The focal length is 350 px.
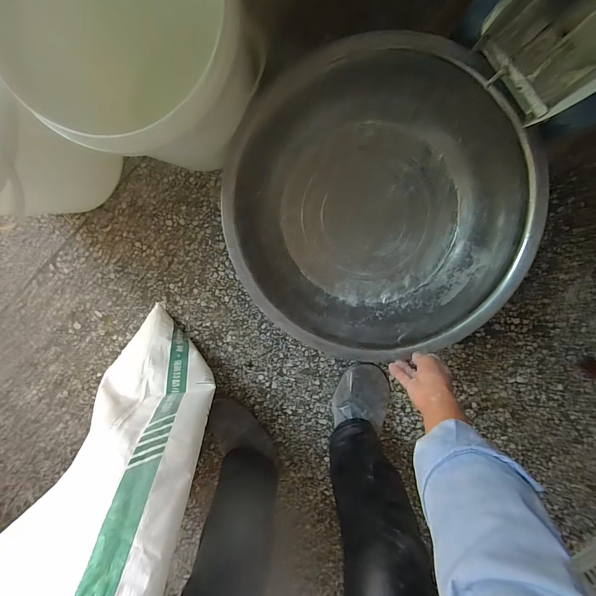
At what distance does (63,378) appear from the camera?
91.4 centimetres

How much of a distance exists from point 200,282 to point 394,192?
49.0 centimetres

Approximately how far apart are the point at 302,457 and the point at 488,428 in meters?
0.476

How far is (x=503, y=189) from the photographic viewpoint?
63.1 cm

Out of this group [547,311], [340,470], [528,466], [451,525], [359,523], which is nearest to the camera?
[451,525]

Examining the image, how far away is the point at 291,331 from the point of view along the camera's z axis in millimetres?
669

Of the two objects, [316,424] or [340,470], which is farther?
[316,424]

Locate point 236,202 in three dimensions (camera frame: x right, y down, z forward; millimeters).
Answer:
(-115, -178, 651)

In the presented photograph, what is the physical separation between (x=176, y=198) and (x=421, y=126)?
55.0 cm

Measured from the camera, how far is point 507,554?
0.848ft

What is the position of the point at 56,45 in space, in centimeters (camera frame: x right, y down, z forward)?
(-44.4, -46.5, 64.2)

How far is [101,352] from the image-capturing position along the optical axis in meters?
0.893

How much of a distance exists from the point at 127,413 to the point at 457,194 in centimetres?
77.5

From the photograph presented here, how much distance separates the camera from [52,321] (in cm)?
88.5

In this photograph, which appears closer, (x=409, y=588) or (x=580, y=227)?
(x=409, y=588)

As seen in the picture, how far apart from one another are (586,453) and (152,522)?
100.9 cm

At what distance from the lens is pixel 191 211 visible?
80.7 centimetres

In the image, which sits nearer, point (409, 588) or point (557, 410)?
point (409, 588)

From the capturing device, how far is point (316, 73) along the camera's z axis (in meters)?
0.621

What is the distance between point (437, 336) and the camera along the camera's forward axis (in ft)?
2.085

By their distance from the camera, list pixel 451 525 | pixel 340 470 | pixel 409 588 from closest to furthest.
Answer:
pixel 451 525 < pixel 409 588 < pixel 340 470

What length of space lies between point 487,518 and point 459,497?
0.118 ft

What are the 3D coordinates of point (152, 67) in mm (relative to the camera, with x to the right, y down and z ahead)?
(-328, -517, 781)
